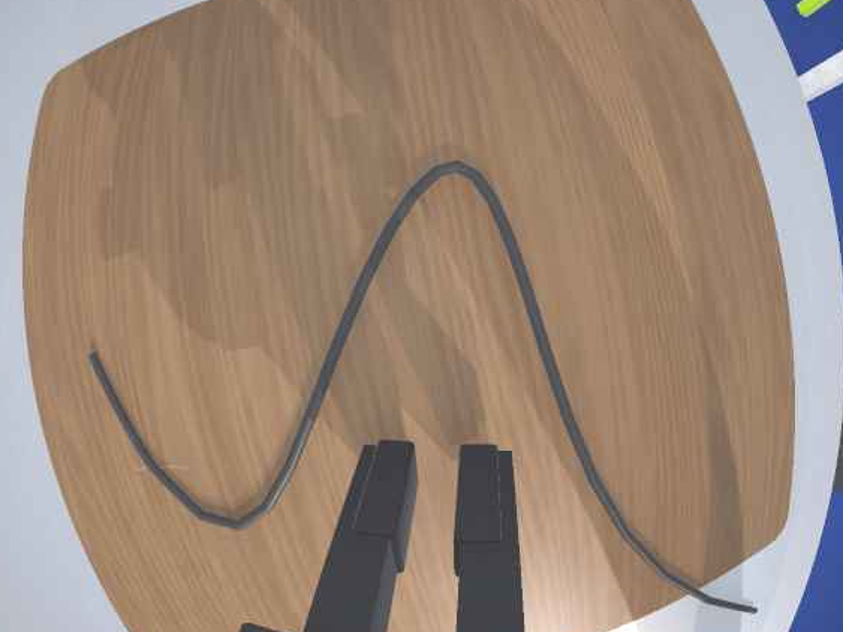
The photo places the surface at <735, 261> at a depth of 136 millimetres.
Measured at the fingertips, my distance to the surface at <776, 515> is 175 millimetres.
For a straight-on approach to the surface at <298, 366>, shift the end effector 43 millimetres left and 24 millimetres up.
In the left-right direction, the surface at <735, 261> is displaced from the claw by 115 millimetres right.
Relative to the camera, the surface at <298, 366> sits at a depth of 113 millimetres.
